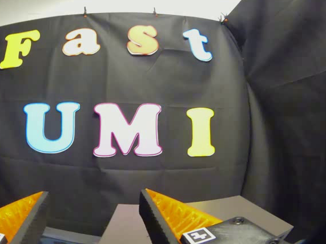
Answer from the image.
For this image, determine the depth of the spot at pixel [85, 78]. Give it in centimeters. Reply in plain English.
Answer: It's roughly 94 cm from the lens.
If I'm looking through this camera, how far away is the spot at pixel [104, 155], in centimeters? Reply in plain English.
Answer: That's 88 cm.
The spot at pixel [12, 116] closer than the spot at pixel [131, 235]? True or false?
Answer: false
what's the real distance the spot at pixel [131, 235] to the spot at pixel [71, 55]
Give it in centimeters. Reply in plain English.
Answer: Around 108 cm.
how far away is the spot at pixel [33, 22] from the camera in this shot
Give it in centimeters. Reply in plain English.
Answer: 93 cm or so.
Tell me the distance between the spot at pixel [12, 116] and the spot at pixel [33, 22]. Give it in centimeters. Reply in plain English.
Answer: Estimated: 84 cm.
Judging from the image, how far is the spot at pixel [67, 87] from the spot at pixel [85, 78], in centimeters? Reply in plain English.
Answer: About 12 cm.
